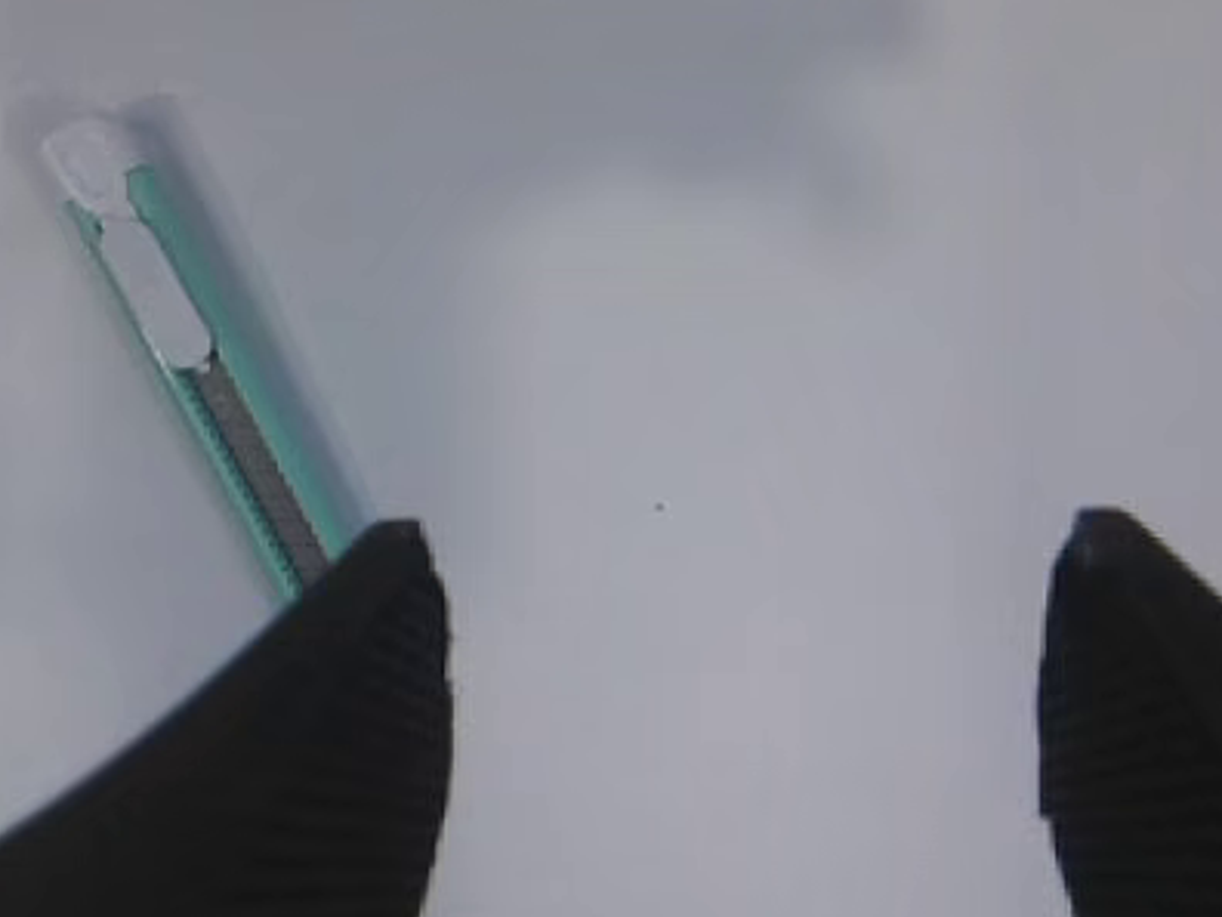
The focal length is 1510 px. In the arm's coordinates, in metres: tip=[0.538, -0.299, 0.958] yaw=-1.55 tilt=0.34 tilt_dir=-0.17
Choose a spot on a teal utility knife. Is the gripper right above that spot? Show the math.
Teal utility knife: pixel (152, 260)
Going straight down, the gripper lands at: (662, 293)
Gap right in the picture: about -0.091 m
Gap up in the picture: about 0.008 m
Picture right, in the arm's axes = (cos(yaw), sin(yaw)) = (cos(-1.55), sin(-1.55)) = (0.021, -1.000)
Picture up, in the arm's axes = (-sin(yaw), cos(yaw)) = (1.000, 0.021)
Move = gap right * picture right + gap up * picture up = -0.091 * (0.021, -1.000) + 0.008 * (1.000, 0.021) = (0.006, 0.091) m
Target = tip + move = (0.538, -0.299) + (0.006, 0.091) = (0.544, -0.208) m
Length of the move = sqrt(0.006^2 + 0.091^2) = 0.091 m
Lined up (within 0.02 m)? 0.091 >= 0.02, so no
